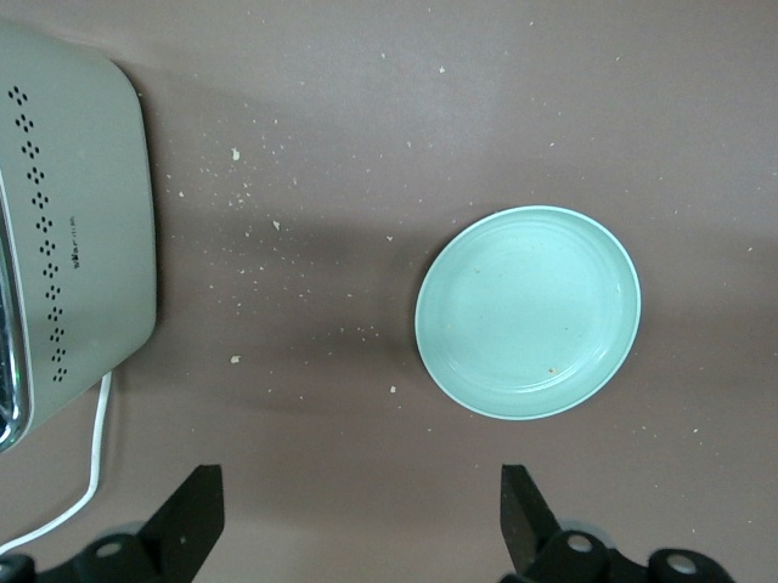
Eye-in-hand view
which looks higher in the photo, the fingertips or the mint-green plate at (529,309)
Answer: The mint-green plate at (529,309) is higher in the photo.
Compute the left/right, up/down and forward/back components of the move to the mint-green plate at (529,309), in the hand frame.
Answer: The mint-green plate at (529,309) is 134 millimetres to the right, 27 millimetres up and 269 millimetres forward.
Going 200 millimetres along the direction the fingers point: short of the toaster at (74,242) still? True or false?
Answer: false
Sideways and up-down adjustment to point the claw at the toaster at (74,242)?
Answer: 184 millimetres to the left and 85 millimetres up should do it.
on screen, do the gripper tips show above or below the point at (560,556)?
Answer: In the image, the gripper tips are above the point at (560,556).
